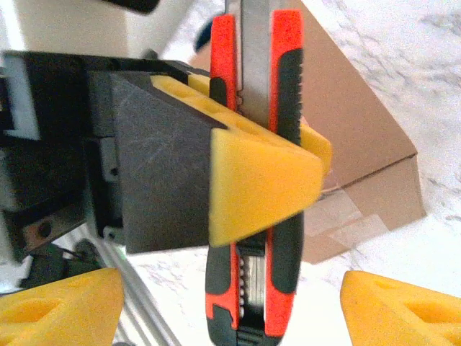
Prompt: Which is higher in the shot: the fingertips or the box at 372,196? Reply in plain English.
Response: The box at 372,196 is higher in the shot.

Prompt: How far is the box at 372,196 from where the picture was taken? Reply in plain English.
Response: About 0.200 meters.

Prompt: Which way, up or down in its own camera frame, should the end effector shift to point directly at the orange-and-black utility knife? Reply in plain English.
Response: Nudge it up.

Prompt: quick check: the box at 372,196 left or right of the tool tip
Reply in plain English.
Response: Right, no doubt.

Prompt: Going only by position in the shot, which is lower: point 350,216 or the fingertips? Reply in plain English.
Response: In the shot, the fingertips appear lower than point 350,216.

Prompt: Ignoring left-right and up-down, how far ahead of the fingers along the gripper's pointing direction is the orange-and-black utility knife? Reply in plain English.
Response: Close to 0.031 meters.

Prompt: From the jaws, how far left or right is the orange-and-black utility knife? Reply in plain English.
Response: Approximately 0.008 meters right.

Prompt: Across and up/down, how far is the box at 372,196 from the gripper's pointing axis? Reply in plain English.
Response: The gripper should go 0.099 meters right and 0.026 meters down.

